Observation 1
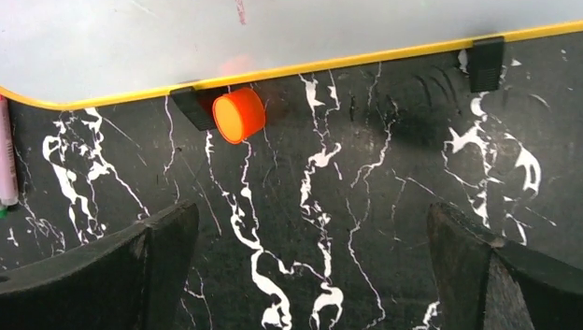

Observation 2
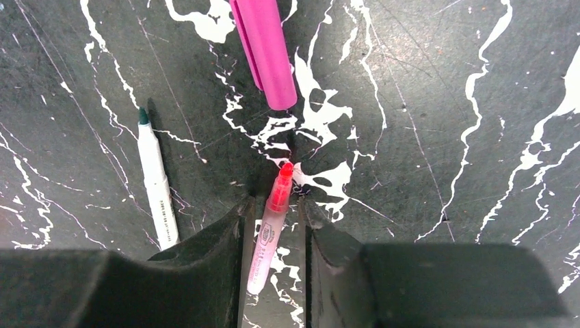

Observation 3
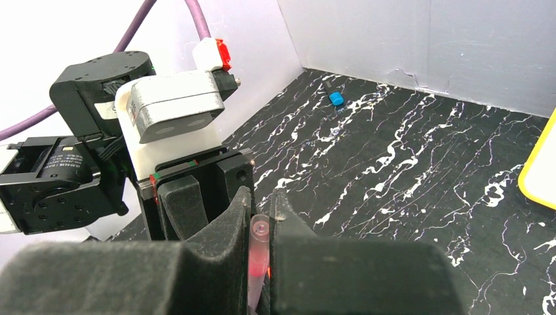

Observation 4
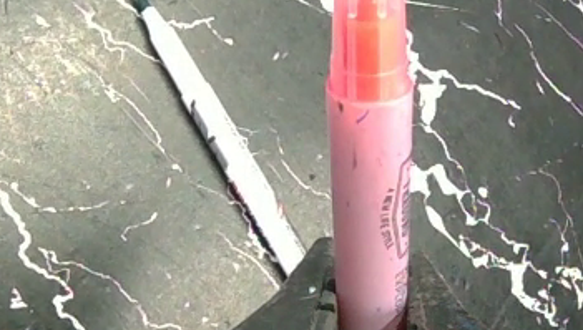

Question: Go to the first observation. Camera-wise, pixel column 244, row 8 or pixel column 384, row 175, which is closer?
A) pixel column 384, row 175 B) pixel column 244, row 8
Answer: B) pixel column 244, row 8

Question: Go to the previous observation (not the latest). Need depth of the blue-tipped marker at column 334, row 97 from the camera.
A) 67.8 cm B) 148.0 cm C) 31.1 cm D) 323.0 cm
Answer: A) 67.8 cm

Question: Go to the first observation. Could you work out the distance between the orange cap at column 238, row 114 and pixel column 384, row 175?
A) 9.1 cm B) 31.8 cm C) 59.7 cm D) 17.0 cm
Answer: A) 9.1 cm

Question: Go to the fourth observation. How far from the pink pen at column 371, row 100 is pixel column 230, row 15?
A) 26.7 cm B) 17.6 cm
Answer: B) 17.6 cm

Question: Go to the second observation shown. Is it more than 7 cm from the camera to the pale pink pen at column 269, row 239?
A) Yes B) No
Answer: A) Yes

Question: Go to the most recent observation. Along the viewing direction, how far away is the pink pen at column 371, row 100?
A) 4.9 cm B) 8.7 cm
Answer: B) 8.7 cm

